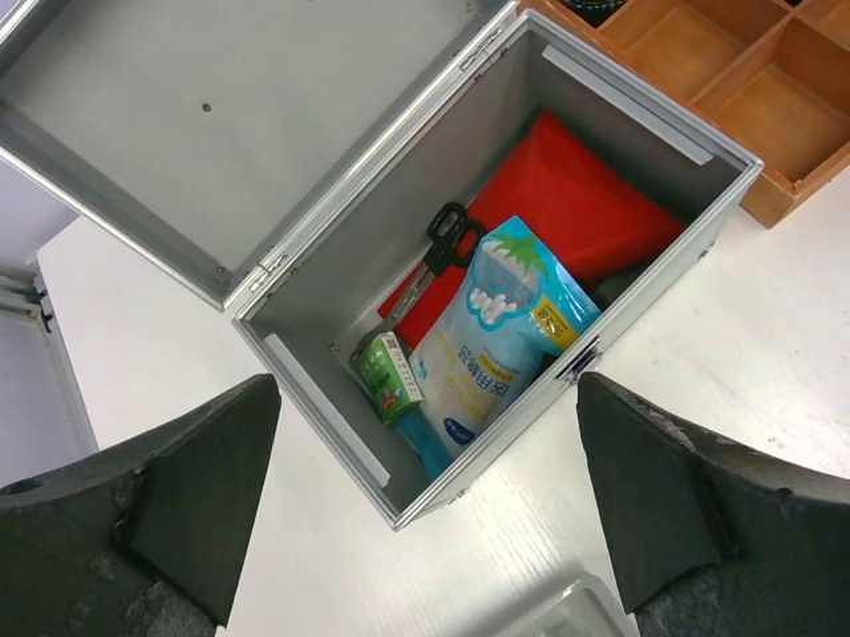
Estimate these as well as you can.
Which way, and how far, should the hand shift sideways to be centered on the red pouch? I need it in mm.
Right 103 millimetres.

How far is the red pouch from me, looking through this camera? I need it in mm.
311 millimetres.

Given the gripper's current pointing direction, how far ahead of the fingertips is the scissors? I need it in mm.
213 millimetres.

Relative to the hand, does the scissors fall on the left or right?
Right.

